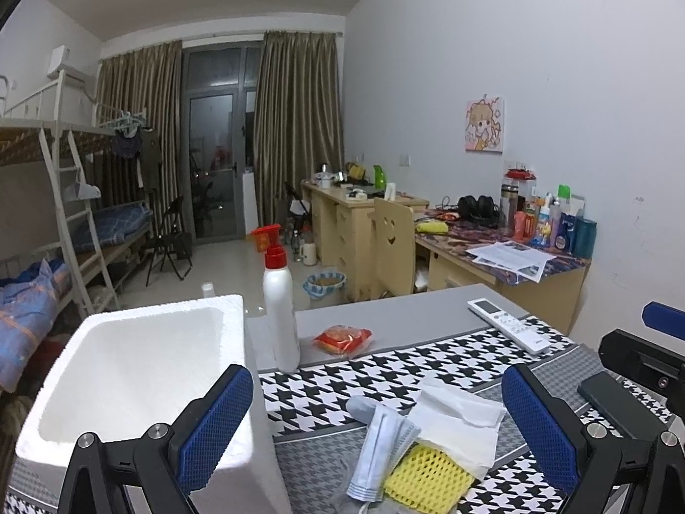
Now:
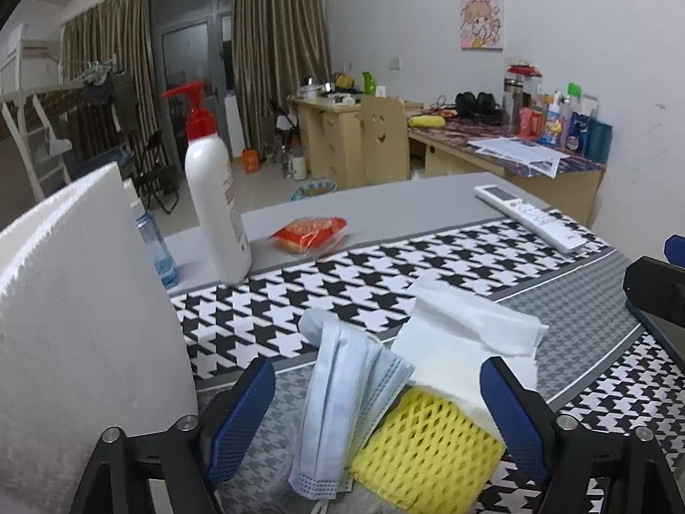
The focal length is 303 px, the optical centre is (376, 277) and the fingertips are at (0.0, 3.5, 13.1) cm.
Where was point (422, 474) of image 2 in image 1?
[424, 488]
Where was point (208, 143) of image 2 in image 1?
[283, 272]
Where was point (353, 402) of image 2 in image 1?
[389, 445]
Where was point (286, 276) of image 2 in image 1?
[328, 370]
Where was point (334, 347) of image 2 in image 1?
[381, 416]
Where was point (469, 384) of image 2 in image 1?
[453, 442]
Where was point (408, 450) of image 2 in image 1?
[416, 476]
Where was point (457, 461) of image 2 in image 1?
[444, 483]
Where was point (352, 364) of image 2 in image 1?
[390, 424]
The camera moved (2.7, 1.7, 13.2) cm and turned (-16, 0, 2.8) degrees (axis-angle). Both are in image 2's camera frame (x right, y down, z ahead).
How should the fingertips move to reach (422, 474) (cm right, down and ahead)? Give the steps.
Same point in image 1: (424, 488)
Lens distortion: too large to triangulate
Estimated depth ≈ 12.8 cm
Right of the camera ≈ 2.3 cm
Down from the camera ≈ 9.9 cm
From the fingertips = (right, down, depth) - fingertips = (2.3, 9.9, 12.8) - (0.0, 3.5, 13.1) = (2.3, 6.4, -0.3) cm
Would the fingertips close on that exact spot? no
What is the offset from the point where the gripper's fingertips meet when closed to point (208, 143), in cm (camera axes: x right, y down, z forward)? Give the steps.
Same point in image 1: (283, 272)
Lens distortion: too large to triangulate
Estimated depth ≈ 21.1 cm
Right of the camera ≈ -14.4 cm
Down from the camera ≈ -11.5 cm
From the fingertips = (right, down, depth) - fingertips = (-14.4, -11.5, 21.1) - (0.0, 3.5, 13.1) = (-14.4, -15.0, 8.0) cm
Would the fingertips close on that exact spot? no
